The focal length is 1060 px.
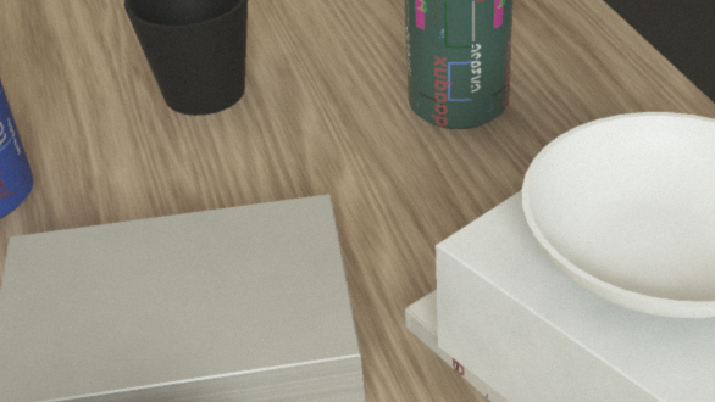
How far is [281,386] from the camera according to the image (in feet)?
1.71

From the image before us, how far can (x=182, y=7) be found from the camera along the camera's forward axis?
2.541 feet

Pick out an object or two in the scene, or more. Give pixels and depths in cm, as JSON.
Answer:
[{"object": "box", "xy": [171, 330], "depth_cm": 53.5}, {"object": "cup", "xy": [195, 51], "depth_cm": 71.6}]

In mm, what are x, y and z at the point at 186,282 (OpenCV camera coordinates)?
(-90, 43, 562)

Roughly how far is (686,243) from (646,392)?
86 millimetres

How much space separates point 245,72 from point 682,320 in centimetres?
44.7

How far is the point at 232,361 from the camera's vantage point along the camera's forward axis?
1.694ft

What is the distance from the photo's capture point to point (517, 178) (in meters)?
0.68

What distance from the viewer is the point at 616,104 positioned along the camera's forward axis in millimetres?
738

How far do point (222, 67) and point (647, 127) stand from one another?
0.33m

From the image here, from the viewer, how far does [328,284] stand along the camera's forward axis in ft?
1.82

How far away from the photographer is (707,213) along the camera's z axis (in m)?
0.48

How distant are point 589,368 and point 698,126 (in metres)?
0.14

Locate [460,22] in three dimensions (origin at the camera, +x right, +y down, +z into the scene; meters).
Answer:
(0.065, -0.112, 0.667)

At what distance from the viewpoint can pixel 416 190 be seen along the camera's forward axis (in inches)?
26.72
